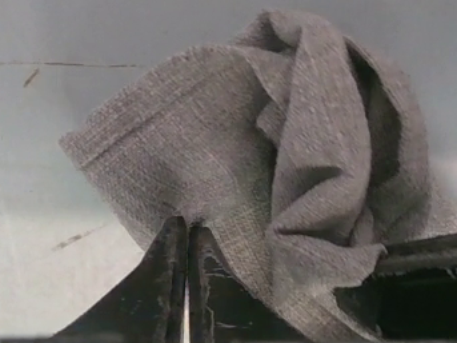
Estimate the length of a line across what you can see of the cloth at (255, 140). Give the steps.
Real span ≈ 6.6 cm
Opposite edges: (184, 52), (365, 278)
Span in pixels = √((365 - 184)² + (278 - 52)²) = 290 px
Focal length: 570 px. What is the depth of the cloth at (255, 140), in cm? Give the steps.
Distance = focal length × real span / span in pixels = 570 × 6.6 / 290 = 13.0 cm
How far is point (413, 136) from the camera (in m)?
0.138
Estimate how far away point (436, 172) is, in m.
0.165
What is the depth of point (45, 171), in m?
0.161
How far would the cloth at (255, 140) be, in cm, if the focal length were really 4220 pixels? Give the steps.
Distance = focal length × real span / span in pixels = 4220 × 6.6 / 290 = 96.0 cm
